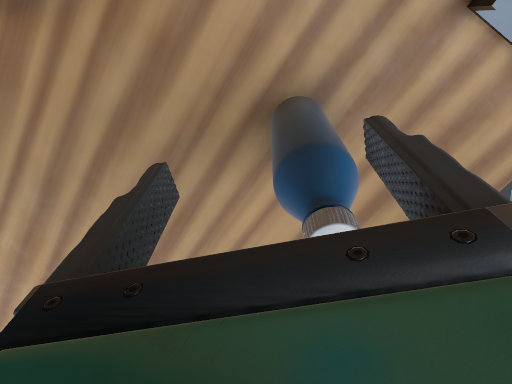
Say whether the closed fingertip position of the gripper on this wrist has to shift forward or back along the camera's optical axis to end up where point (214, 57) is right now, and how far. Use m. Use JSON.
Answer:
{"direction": "forward", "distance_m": 0.144}

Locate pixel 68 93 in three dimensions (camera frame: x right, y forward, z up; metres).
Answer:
(-0.201, 0.349, 0.106)

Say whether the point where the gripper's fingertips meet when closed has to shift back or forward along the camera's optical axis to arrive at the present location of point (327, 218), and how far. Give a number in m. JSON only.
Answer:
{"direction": "back", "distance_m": 0.022}

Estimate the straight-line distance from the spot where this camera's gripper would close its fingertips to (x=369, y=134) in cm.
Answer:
5.7

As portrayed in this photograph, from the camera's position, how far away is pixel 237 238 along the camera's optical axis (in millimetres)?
435

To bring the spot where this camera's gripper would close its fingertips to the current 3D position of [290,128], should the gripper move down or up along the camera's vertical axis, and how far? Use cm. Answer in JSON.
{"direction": "up", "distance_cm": 3.2}

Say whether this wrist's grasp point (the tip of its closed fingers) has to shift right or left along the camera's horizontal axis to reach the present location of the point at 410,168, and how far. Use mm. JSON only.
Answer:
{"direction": "right", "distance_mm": 50}

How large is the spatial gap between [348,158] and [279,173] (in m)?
0.05

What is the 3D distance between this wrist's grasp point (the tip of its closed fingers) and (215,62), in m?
0.19

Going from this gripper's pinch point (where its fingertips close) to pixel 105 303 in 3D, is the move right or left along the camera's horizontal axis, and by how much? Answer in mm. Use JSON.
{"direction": "left", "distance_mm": 39}

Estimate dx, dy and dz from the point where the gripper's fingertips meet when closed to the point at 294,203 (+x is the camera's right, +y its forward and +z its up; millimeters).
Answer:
(19, 17, -25)

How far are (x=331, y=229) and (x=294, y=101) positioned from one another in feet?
0.64

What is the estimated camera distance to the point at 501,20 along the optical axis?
301 mm

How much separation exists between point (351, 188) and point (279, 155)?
0.06m

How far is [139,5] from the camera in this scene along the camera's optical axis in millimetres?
308

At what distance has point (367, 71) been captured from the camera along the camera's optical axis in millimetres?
331

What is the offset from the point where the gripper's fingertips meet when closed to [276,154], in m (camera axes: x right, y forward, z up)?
(0.010, 0.058, 0.010)

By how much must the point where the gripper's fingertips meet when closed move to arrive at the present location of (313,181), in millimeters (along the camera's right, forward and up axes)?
(29, 10, -12)

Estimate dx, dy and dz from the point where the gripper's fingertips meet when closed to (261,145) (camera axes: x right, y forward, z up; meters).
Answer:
(0.001, 0.187, 0.035)

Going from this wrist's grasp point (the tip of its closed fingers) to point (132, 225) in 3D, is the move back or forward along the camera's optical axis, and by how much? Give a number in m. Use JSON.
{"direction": "back", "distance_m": 0.048}
